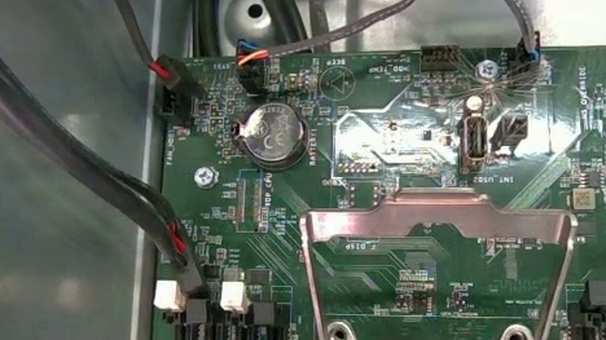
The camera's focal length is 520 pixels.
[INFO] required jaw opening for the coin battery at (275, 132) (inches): 1
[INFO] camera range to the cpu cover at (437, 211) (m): 0.11
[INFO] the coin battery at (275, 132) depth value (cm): 17
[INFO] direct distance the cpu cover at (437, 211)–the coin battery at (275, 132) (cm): 8
